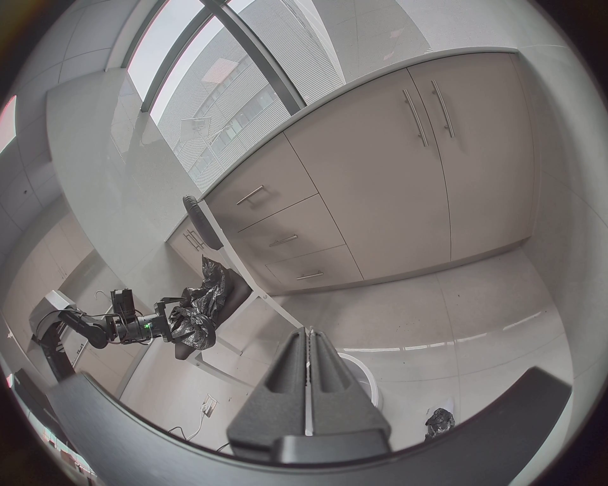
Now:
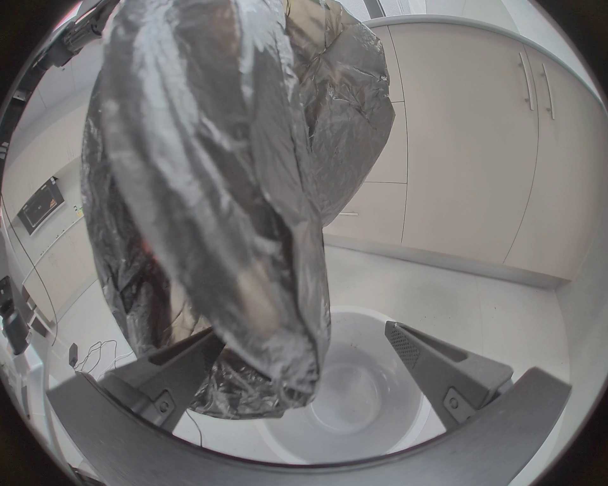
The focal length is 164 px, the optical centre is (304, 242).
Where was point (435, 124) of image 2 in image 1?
[347, 199]
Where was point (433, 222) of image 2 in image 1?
[377, 259]
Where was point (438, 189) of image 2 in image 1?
[369, 239]
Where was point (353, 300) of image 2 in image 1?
[345, 332]
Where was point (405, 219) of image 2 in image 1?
[357, 264]
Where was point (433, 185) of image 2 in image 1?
[364, 238]
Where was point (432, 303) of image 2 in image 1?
[403, 313]
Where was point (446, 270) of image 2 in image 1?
[409, 278]
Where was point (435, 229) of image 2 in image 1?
[382, 262]
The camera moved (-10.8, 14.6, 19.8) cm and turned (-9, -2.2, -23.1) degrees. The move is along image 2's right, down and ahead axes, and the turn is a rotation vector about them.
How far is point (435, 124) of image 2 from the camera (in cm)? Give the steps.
Same point in image 1: (347, 199)
Lens distortion: too large to triangulate
Depth ≈ 27.5 cm
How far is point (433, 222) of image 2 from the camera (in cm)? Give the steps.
Same point in image 1: (377, 259)
Lens distortion: too large to triangulate
Depth ≈ 41.8 cm
